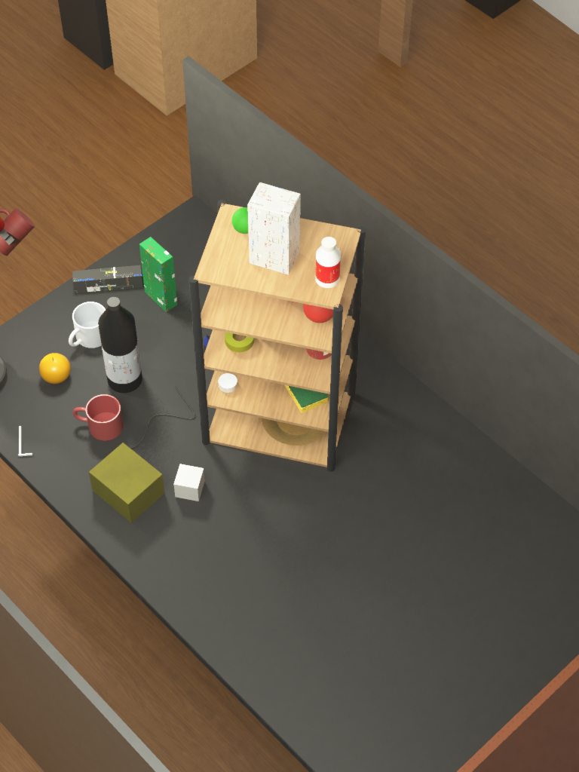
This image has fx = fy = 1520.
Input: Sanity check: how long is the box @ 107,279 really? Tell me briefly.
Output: That's around 0.18 m.
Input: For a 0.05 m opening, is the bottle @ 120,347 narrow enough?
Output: No.
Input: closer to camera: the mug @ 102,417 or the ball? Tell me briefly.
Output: That would be the ball.
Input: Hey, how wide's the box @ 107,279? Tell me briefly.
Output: Close to 0.06 m.
